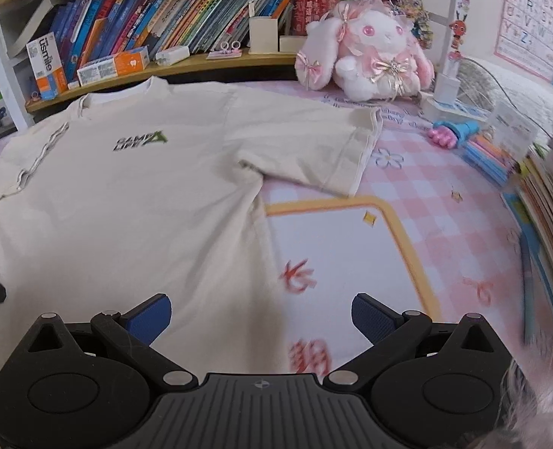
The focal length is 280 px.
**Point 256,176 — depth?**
26.0 cm

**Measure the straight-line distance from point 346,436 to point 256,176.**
23.8 cm

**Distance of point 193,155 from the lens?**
29.6 cm

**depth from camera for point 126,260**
20.6 cm

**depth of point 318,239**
22.7 cm

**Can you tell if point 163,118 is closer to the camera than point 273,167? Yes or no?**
No

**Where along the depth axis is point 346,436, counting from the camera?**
3.9 cm

